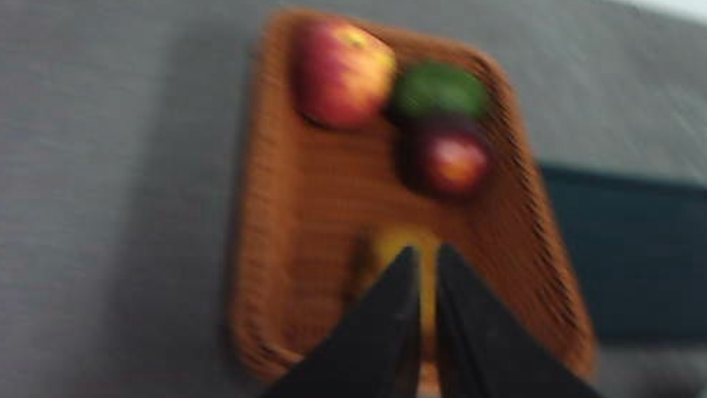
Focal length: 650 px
tool tip to the green fruit near [432, 86], distance please
a. 14.4 in
b. 22.5 in
-> a
Measured only along the gripper's pointing direction, how far away from the fingertips is the apple near [342, 65]?
a. 19.3 in
b. 12.6 in
-> b
How far ahead of the fingertips is the basket near [321, 185], measured along the gripper's pointing direction?
a. 5.8 in
b. 22.4 in
c. 11.4 in
d. 2.9 in
-> c
does the tool need to go right to center on the basket near [321, 185]
a. Yes
b. No
-> b
